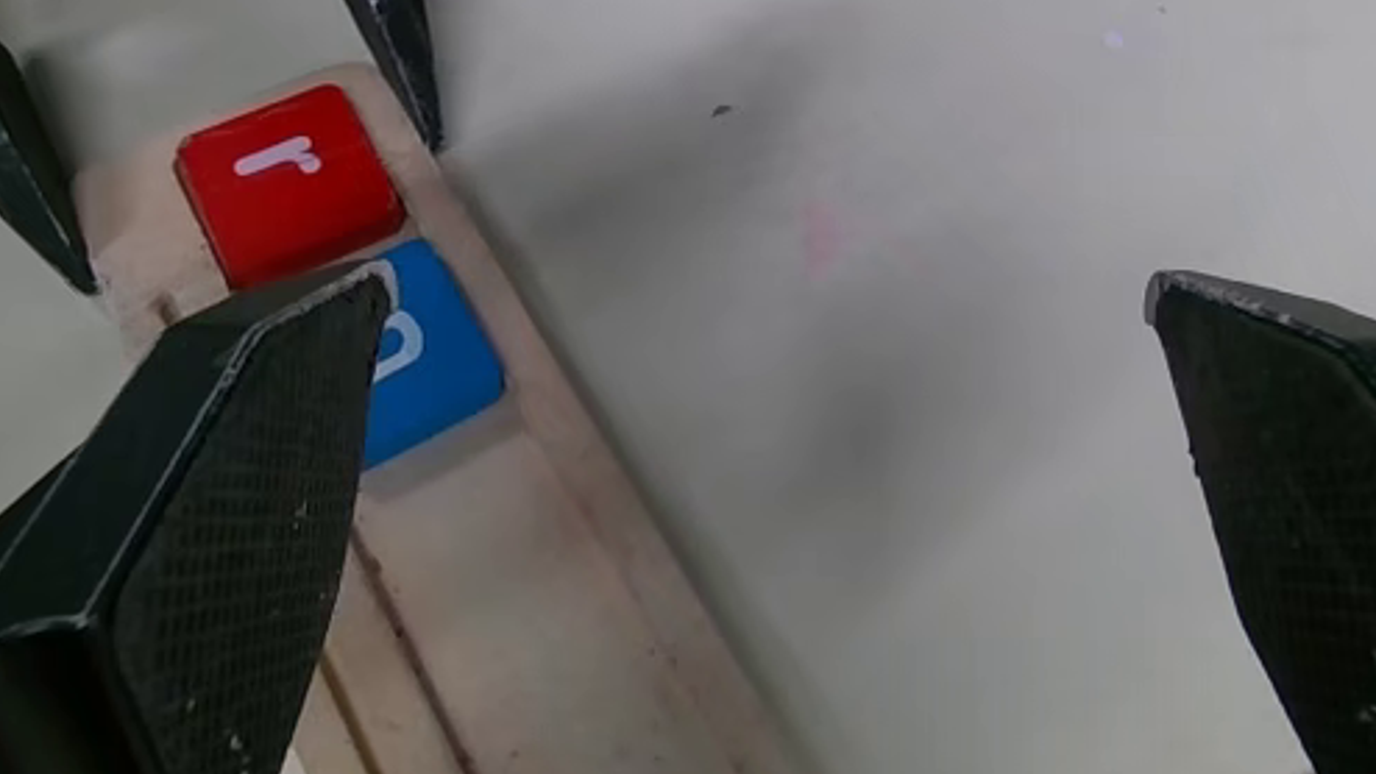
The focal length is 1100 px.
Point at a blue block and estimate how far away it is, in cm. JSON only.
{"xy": [435, 377], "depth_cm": 18.6}
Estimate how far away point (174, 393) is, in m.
0.069
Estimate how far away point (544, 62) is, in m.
0.235
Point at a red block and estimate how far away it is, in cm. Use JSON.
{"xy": [288, 182], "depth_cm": 19.8}
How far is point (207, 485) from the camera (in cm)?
6.6
